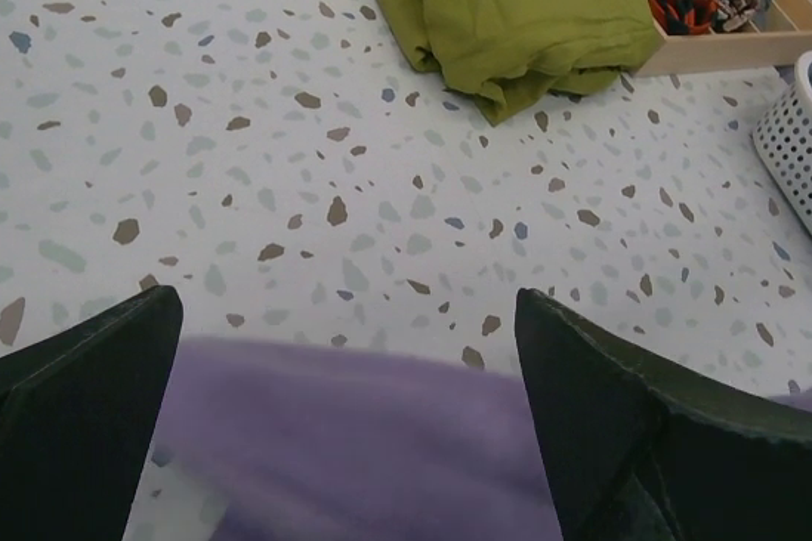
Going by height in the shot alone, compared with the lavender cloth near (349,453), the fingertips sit higher.
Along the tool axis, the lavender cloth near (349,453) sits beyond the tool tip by 1.2 inches.
